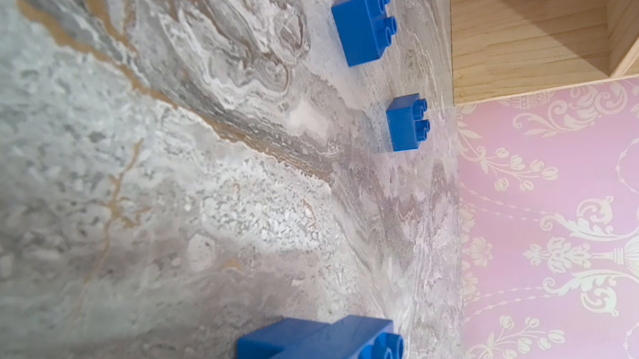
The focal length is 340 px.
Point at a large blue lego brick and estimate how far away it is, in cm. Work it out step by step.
Pixel: (365, 25)
Endpoints: (337, 30), (387, 15)
Size in the image = √((387 − 337)² + (30 − 15)²) = 52 px
Physical size ≈ 3.0 cm
Depth = focal length × physical size ÷ size in the image = 340 × 3.0 ÷ 52 = 19.6 cm
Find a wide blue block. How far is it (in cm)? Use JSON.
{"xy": [408, 126], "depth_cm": 25.4}
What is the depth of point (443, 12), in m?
0.501
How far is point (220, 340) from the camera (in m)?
0.105
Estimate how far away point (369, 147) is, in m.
0.223
